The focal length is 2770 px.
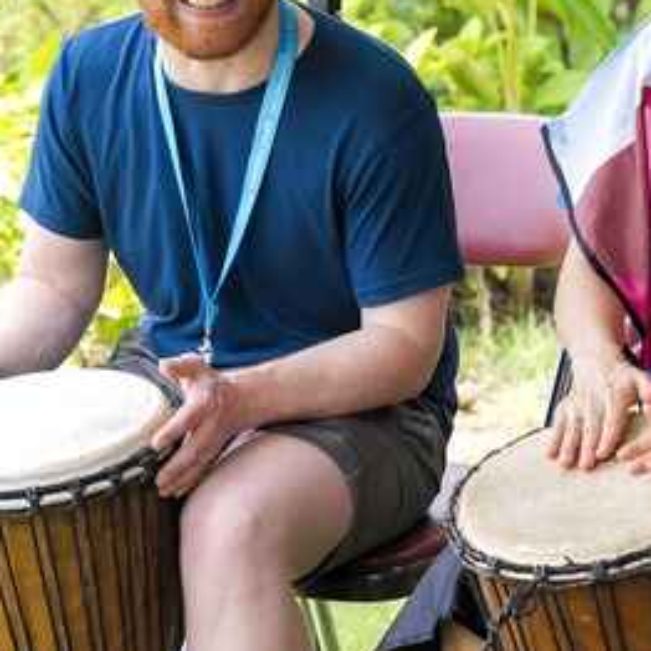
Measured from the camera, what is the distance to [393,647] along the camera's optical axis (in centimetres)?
329

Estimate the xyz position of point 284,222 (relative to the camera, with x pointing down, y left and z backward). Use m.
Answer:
(-0.13, 0.05, -3.52)

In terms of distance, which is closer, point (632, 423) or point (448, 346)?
point (632, 423)

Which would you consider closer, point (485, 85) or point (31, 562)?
point (31, 562)

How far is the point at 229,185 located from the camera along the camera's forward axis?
11.7 feet

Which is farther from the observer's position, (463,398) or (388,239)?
(463,398)

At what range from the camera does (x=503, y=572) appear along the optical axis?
2.97m

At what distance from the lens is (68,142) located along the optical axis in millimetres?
3635

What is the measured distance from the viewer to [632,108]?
11.2 ft

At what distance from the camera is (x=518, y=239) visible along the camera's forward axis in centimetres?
390

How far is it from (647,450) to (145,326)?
0.88m

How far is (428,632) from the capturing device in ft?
10.7

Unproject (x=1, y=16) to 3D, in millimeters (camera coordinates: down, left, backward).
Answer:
(-769, 806, -6895)

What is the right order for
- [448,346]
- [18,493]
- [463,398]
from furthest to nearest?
[463,398] → [448,346] → [18,493]

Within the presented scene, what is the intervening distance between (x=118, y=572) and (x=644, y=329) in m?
0.72

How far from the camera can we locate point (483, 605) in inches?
123

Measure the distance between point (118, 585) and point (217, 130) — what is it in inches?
24.9

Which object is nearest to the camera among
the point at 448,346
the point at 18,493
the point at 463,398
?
the point at 18,493

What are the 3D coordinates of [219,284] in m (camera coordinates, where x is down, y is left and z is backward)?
(-0.05, 0.13, -3.56)

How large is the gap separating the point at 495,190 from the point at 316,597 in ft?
2.37

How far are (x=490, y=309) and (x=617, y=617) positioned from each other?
143 inches

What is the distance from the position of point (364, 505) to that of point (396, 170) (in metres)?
0.42

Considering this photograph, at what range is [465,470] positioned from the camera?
3587 mm
